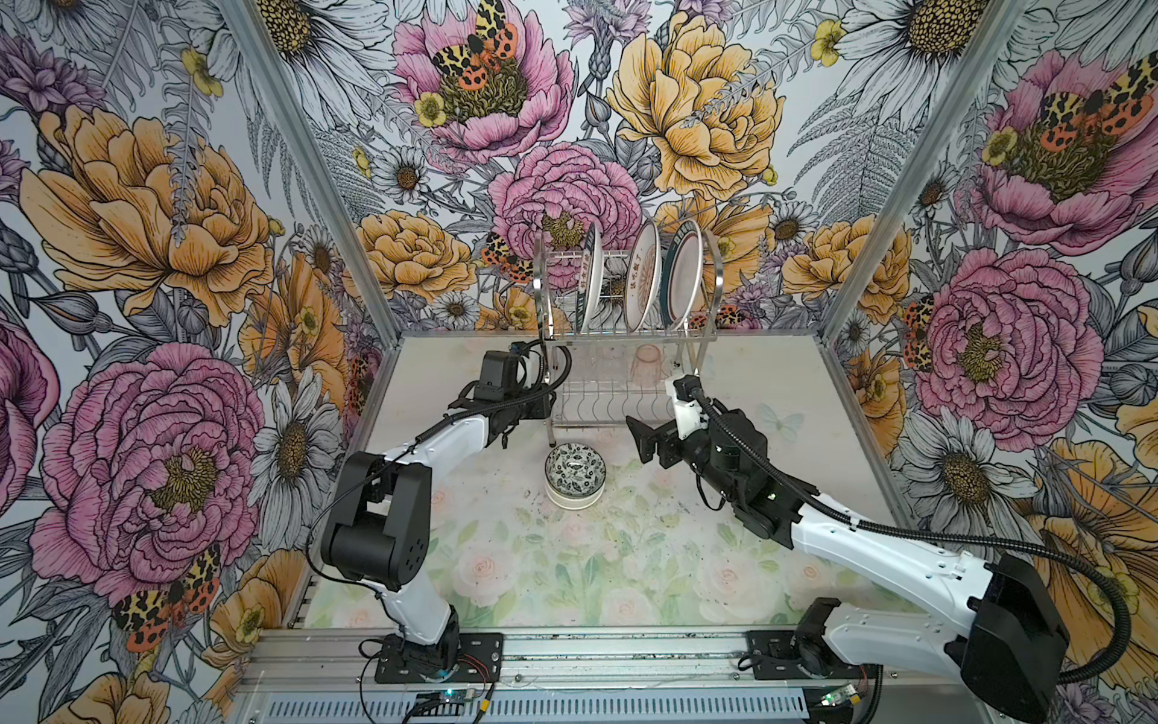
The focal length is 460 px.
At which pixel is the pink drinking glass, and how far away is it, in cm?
(645, 366), 102.6 cm
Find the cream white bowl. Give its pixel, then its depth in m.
(585, 501), 0.854 m
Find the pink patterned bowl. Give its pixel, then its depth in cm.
(573, 469), 92.4 cm
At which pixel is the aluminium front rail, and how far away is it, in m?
(535, 656), 0.766 m
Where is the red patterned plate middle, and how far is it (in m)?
(639, 270), 0.902 m
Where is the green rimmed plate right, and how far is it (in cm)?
(684, 269), 90.6 cm
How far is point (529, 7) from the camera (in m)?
0.758
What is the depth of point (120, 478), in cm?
54.9
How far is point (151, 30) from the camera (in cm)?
59.5
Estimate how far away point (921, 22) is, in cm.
76.8
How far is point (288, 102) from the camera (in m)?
0.823
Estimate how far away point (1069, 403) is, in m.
0.653
